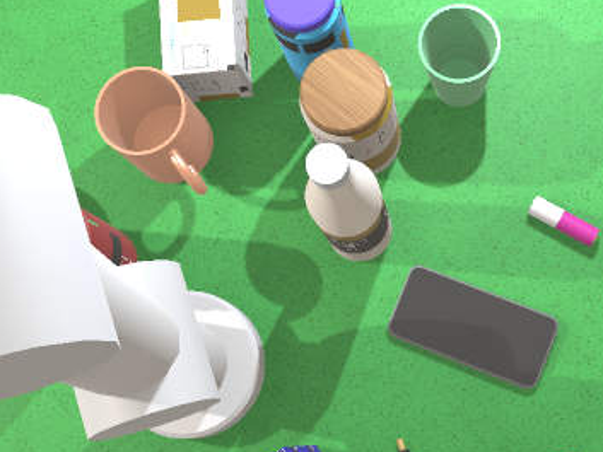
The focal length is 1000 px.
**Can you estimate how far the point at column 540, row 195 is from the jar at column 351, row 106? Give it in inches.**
8.6 inches

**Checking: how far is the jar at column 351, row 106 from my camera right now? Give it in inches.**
32.2 inches

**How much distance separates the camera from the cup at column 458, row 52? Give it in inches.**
37.0 inches

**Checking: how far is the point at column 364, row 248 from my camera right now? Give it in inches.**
34.5 inches

